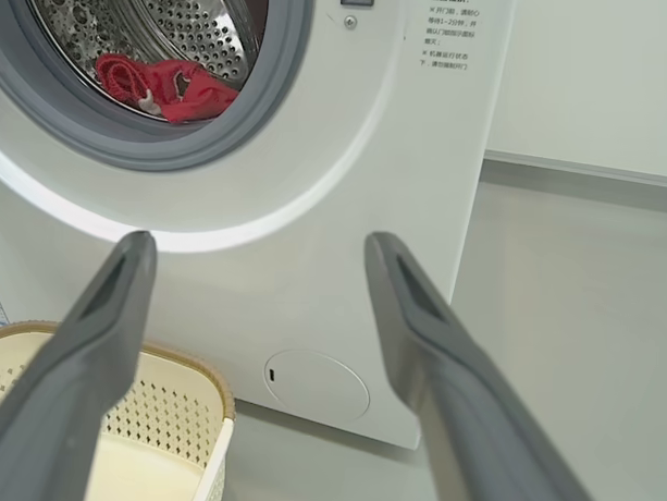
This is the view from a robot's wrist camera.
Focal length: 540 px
[request] What's the distance to the spot at pixel (1, 271) from the camera position?
[reply] About 53.7 centimeters from the camera.
[request] Say how far the spot at pixel (403, 25) is from the spot at pixel (213, 230).
[reply] Just about 22.9 centimeters.
[request] Please give distance of the spot at pixel (585, 4) from the spot at pixel (48, 266).
[reply] 79.8 centimeters
